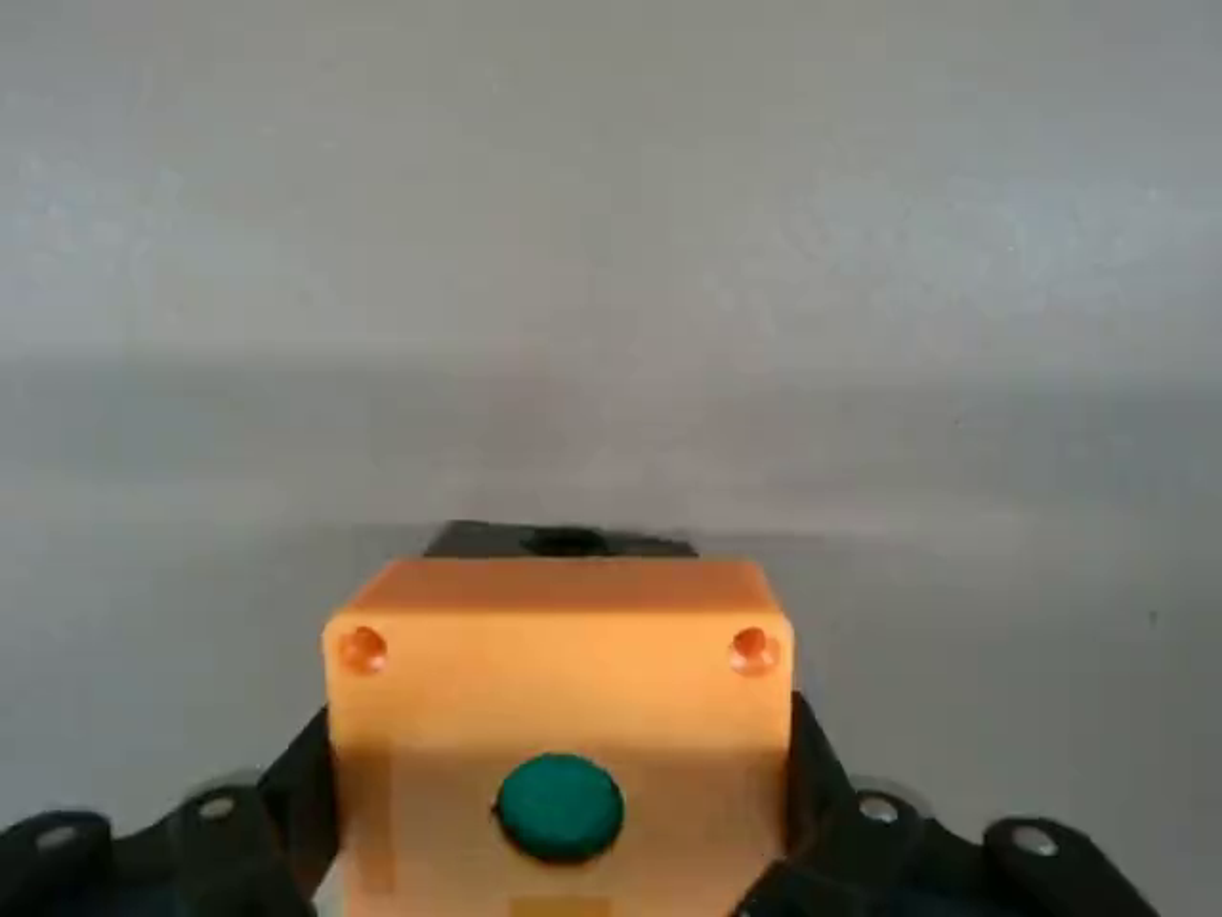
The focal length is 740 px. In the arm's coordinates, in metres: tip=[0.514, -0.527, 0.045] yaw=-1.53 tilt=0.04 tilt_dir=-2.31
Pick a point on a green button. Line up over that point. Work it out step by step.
Green button: at (558, 803)
Where the gripper would land: (575, 709)
Offset right in the image: about -0.001 m
Offset up in the image: about -0.001 m
Image right, in the arm's axes = (cos(yaw), sin(yaw)) = (cos(-1.53), sin(-1.53)) = (0.041, -0.999)
Image up, in the arm's axes = (-sin(yaw), cos(yaw)) = (0.999, 0.041)
Move = offset right * image right + offset up * image up = -0.001 * (0.041, -0.999) + (-0.001) * (0.999, 0.041) = (-0.001, 0.001) m
New position = tip + move = (0.514, -0.527) + (-0.001, 0.001) = (0.513, -0.526) m
Length of the move = sqrt((-0.001)^2 + 0.001^2) = 0.001 m
Already lined up (within 0.02 m)? 0.001 < 0.02, so yes
